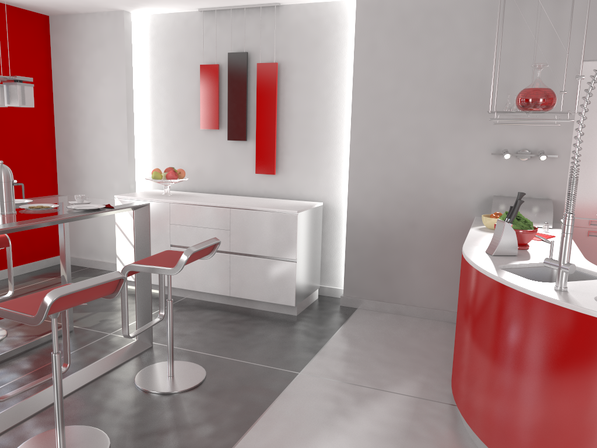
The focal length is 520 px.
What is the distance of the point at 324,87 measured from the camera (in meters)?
4.55

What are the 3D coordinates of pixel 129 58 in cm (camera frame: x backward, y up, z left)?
(-508, 163, 166)

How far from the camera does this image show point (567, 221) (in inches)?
79.8

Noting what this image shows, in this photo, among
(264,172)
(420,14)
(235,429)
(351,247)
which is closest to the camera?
(235,429)

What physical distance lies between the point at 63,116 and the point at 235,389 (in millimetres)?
3819

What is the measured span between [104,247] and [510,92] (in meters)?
4.16

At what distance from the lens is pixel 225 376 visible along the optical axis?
3.16 metres

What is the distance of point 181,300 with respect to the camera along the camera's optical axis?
4.56 meters

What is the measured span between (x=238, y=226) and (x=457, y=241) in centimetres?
177

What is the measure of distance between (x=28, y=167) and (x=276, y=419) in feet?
13.0

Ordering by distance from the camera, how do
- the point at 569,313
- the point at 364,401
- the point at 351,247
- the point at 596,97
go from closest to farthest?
the point at 569,313
the point at 364,401
the point at 596,97
the point at 351,247

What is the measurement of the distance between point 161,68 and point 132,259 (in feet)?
6.27

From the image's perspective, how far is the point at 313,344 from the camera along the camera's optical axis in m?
3.69

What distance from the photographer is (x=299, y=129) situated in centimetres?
469

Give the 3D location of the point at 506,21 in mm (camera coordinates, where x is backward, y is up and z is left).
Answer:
(-3753, 1470, -1513)

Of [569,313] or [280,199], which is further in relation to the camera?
[280,199]

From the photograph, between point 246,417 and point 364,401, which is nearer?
point 246,417

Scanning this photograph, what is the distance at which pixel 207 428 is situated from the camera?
260 centimetres

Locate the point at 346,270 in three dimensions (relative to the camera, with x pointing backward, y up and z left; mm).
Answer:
(-4493, -408, -418)

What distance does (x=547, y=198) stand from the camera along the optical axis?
3.82m

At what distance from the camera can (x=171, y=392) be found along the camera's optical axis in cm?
293

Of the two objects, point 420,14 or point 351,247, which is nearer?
point 420,14

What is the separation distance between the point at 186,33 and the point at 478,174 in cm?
302
